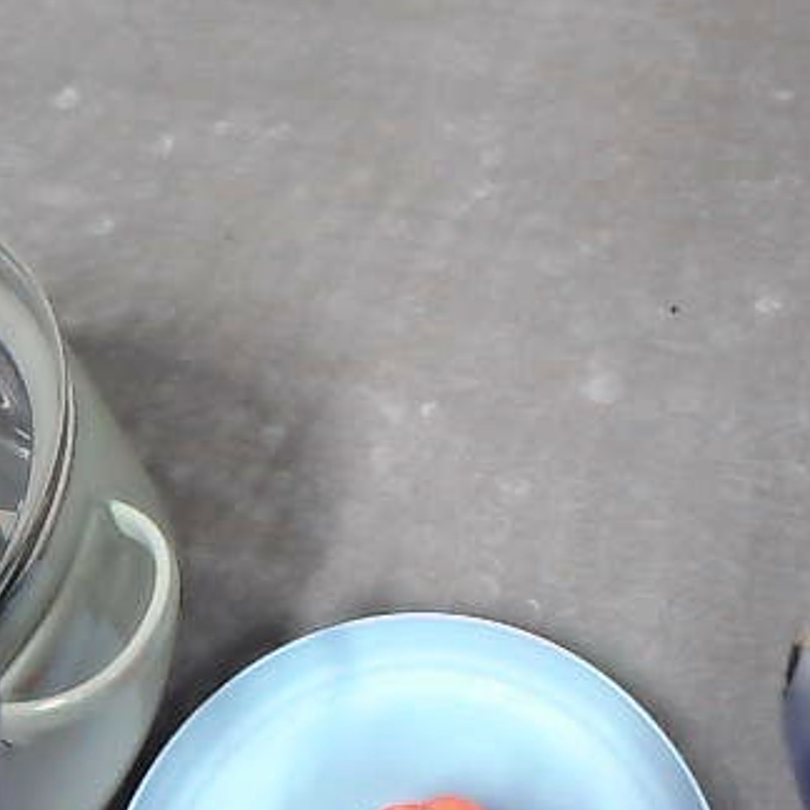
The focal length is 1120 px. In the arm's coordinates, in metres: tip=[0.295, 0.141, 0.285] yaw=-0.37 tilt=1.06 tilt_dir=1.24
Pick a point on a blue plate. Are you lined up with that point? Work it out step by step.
Blue plate: pixel (406, 708)
Going straight down, the gripper lands: below the image
Error right in the image ≈ -0.014 m
Error up in the image ≈ 0.123 m
Image right, in the arm's axes = (cos(yaw), sin(yaw)) = (cos(-0.37), sin(-0.37)) = (0.932, -0.362)
Image up, in the arm's axes = (-sin(yaw), cos(yaw)) = (0.362, 0.932)
Move = error right · image right + error up · image up = -0.014 · (0.932, -0.362) + 0.123 · (0.362, 0.932) = (0.031, 0.120) m
New position = tip + move = (0.295, 0.141) + (0.031, 0.120) = (0.326, 0.261) m
Distance to move = √(0.031² + 0.120²) = 0.124 m
Lined up (within 0.02 m)? 0.124 ≥ 0.02, so no
